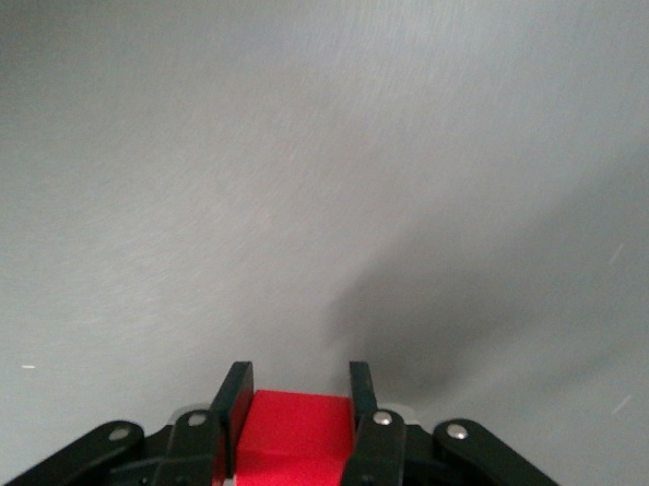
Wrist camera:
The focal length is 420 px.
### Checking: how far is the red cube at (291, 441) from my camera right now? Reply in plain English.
4.9 inches from the camera.

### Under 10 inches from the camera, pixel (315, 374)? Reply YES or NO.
YES.

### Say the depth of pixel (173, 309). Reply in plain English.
Pixel (173, 309) sits about 8.0 inches away.

